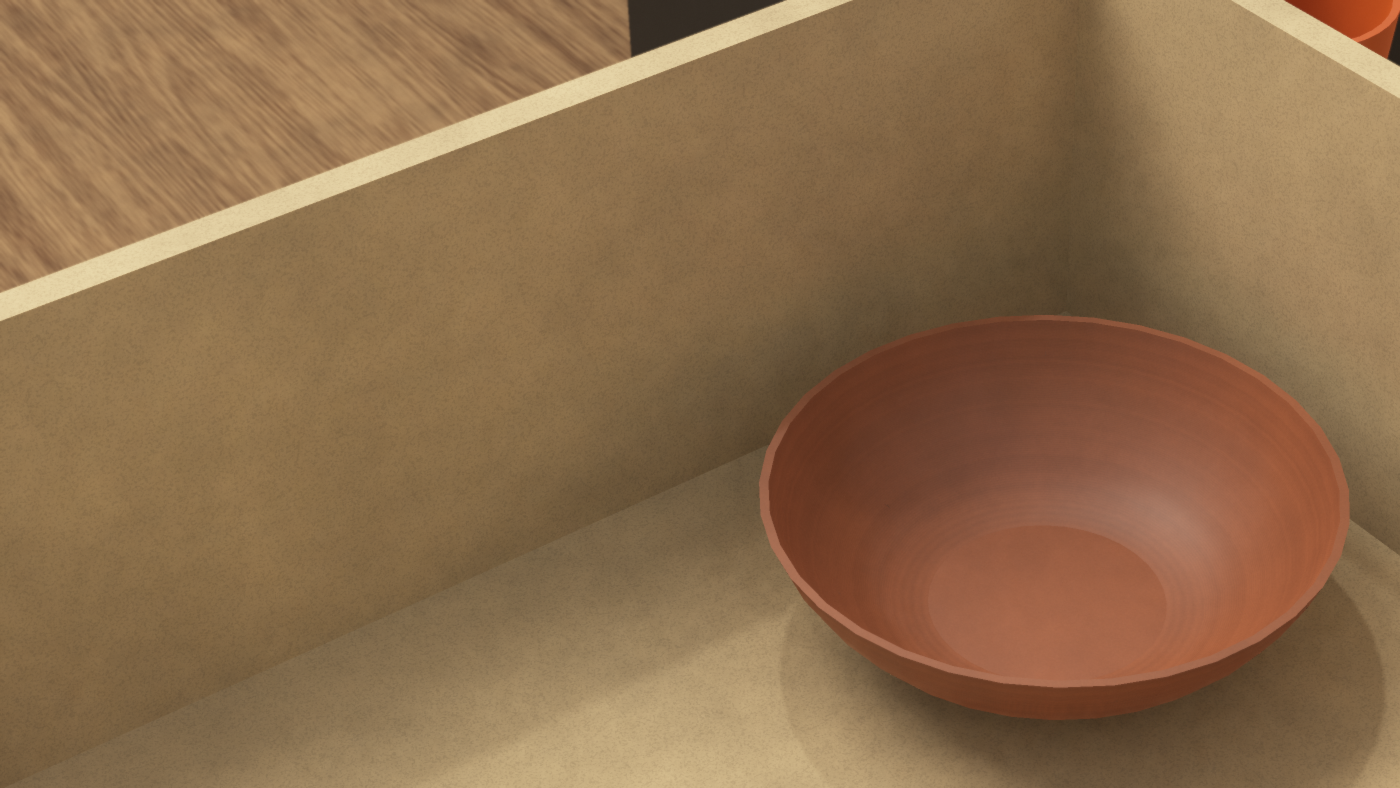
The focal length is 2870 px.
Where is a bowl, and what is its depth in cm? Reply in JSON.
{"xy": [1054, 513], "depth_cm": 98.1}
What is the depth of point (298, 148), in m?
2.663
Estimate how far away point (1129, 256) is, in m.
1.034
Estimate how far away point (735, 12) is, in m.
2.263
